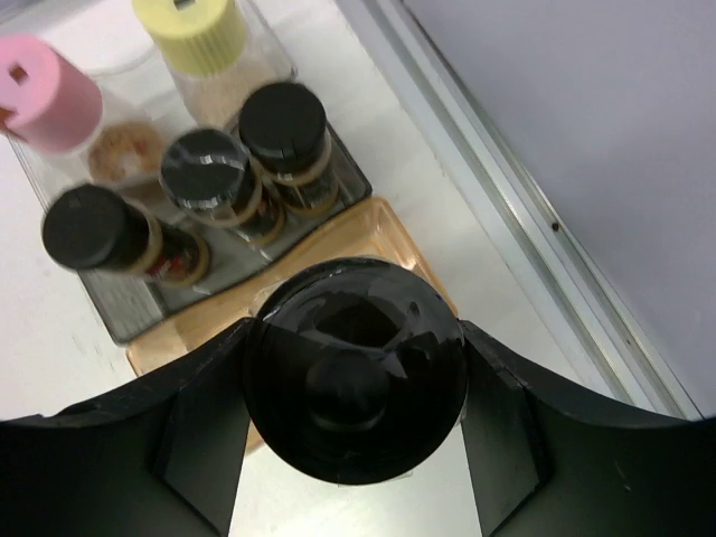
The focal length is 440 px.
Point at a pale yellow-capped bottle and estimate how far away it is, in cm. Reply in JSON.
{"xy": [219, 58], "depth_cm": 22.0}
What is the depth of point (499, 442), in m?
0.095
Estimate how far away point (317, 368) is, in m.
0.117
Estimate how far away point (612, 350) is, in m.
0.315
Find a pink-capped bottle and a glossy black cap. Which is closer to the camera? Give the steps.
Pink-capped bottle: pixel (87, 133), depth: about 22.2 cm
Glossy black cap: pixel (93, 229), depth: about 19.4 cm
Compare the depths: 19.4 < 22.2
Answer: glossy black cap
